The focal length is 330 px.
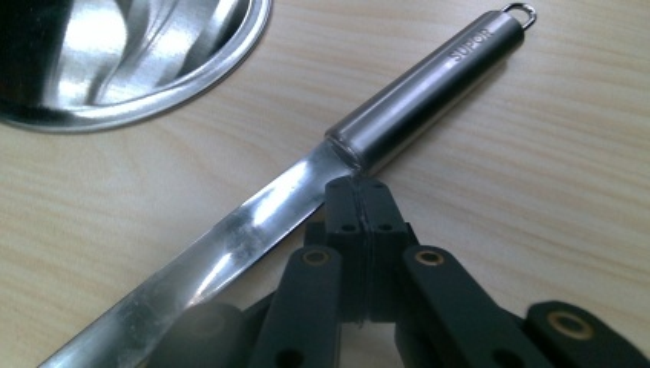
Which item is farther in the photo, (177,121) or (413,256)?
(177,121)

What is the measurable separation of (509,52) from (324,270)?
0.129 metres

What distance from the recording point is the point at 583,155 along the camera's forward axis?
126 mm

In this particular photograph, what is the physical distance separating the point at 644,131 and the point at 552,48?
0.165 feet

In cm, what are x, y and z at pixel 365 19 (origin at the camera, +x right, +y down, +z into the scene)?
(1.9, -7.7, 15.5)

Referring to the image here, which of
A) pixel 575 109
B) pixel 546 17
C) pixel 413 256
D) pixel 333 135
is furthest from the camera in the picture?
pixel 546 17

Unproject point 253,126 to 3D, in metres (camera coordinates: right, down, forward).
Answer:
(-0.027, -0.022, 0.128)

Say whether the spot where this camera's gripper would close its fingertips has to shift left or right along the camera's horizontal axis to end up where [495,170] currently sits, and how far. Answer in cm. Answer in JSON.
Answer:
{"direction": "right", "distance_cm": 5.4}

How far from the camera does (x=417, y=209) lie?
0.378 feet

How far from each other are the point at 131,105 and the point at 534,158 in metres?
0.155

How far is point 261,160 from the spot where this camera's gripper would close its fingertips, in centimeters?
3.7

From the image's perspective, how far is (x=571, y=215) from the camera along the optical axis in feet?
0.379

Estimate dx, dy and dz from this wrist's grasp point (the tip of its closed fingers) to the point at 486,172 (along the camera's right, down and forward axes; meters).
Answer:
(0.051, -0.011, 0.010)

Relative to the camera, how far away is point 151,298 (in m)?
0.079

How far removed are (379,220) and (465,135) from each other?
0.237 feet

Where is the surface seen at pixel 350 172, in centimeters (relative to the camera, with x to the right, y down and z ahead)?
(0.8, -0.3, 10.1)

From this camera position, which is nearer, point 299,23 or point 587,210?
point 587,210

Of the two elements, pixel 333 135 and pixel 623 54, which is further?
pixel 623 54

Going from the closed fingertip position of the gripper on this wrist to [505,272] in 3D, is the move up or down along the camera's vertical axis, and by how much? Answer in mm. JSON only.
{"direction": "down", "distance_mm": 22}

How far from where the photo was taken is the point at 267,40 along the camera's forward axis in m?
0.148

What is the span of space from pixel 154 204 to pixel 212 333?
0.252 ft

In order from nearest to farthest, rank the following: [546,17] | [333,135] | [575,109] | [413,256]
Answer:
[413,256] → [333,135] → [575,109] → [546,17]

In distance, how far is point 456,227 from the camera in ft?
0.370

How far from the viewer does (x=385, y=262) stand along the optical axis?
7.3 centimetres

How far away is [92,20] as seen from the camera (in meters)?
0.142

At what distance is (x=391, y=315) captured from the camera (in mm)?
74

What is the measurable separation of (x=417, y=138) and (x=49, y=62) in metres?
0.151
